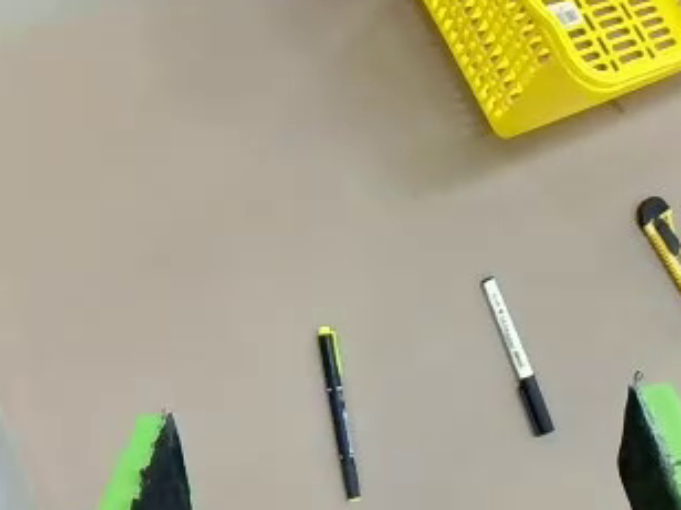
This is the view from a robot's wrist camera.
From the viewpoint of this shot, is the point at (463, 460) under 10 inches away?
no
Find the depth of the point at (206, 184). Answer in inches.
about 24.5 inches
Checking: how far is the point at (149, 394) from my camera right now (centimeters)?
about 57.3 centimeters
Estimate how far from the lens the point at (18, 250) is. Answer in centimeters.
about 57.5 centimeters
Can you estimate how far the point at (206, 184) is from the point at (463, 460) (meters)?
about 0.297 meters
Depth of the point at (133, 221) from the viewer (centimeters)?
about 60.3 centimeters
